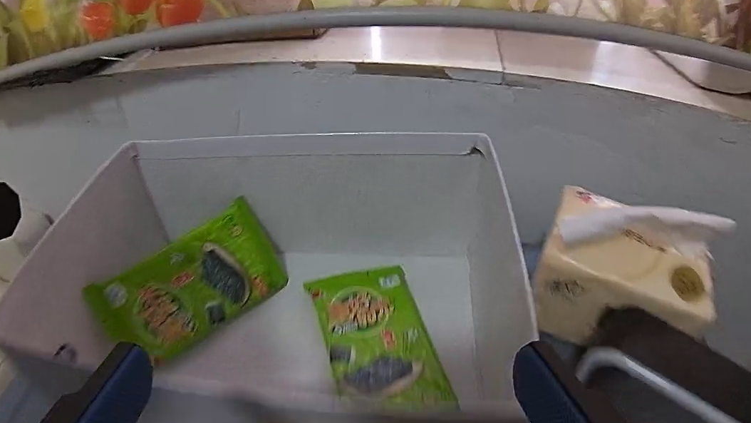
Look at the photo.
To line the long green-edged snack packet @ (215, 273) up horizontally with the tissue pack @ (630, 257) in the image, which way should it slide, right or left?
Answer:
Right
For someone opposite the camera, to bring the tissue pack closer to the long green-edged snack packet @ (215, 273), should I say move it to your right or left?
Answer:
Right
